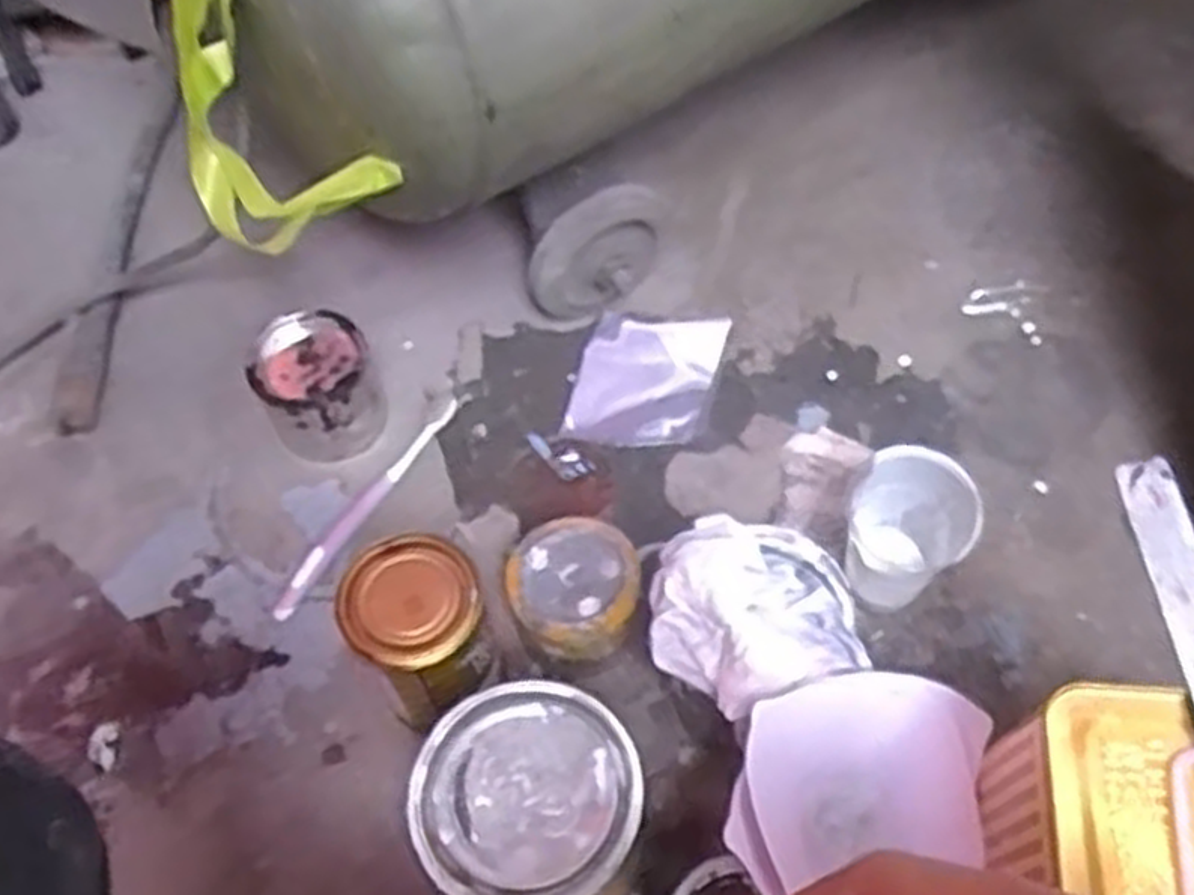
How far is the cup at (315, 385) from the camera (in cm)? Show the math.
Edge pixels: (320, 308), (320, 462)
Actual size parallel to the image plane ≈ 10.2 cm
Size in the image = 462 - 308 = 154 px
Focal length ≈ 1140 px
Distance = focal length * actual size / size in the image = 1140 * 10.2 / 154 = 75.5 cm
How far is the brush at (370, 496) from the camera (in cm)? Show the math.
Edge pixels: (452, 396), (273, 617)
Actual size parallel to the image plane ≈ 18.7 cm
Size in the image = sqrt((452 - 273)^2 + (617 - 396)^2) = 284 px
Distance = focal length * actual size / size in the image = 1140 * 18.7 / 284 = 75.1 cm
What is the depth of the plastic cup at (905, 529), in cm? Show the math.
Edge pixels: (898, 444), (898, 610)
Actual size parallel to the image plane ≈ 10.0 cm
Size in the image = 610 - 444 = 166 px
Distance = focal length * actual size / size in the image = 1140 * 10.0 / 166 = 68.7 cm
